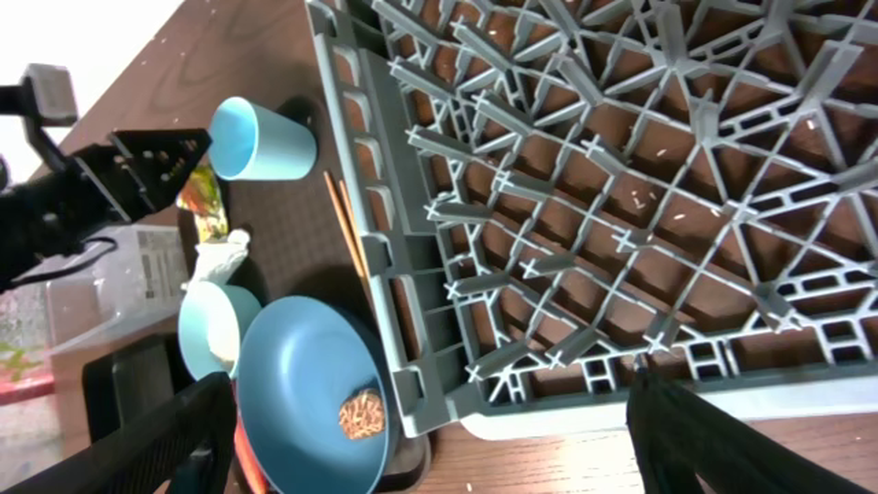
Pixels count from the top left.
In a 180-degree rotated copy of this photo, is the gripper to the right of the light blue cup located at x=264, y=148?
=> no
Would the horizontal pixel coordinate of the centre be smaller than that of the light blue cup?
=> no
